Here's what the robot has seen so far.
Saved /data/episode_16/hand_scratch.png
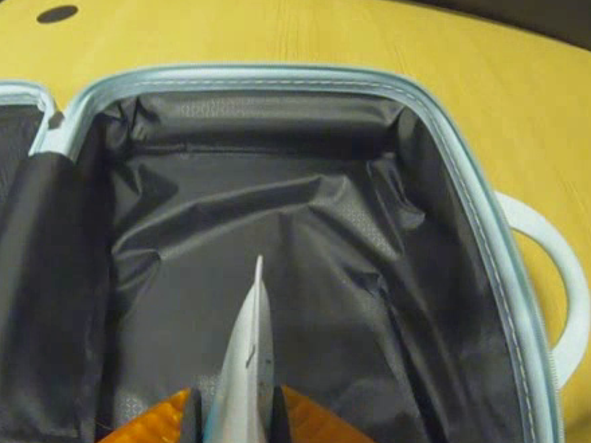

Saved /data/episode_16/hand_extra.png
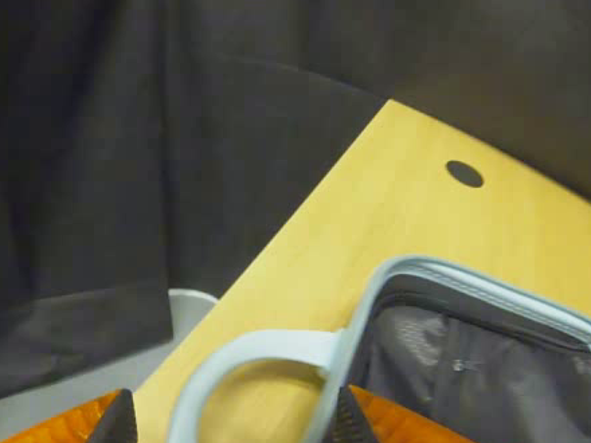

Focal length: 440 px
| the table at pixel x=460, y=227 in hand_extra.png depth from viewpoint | 418 millimetres |
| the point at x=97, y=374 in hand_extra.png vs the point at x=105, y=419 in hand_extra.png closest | the point at x=105, y=419 in hand_extra.png |
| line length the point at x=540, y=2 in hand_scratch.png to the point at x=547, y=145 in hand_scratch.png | 341 millimetres |
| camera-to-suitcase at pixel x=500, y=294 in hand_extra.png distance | 262 millimetres |
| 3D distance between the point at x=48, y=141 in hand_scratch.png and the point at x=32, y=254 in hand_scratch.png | 79 millimetres |
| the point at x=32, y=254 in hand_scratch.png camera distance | 159 millimetres |
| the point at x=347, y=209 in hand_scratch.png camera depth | 270 millimetres |
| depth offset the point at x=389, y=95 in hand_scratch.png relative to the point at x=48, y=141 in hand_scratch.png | 59 millimetres |
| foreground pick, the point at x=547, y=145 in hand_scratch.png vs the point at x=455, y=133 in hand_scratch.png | the point at x=455, y=133 in hand_scratch.png |
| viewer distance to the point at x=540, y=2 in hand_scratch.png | 490 millimetres |
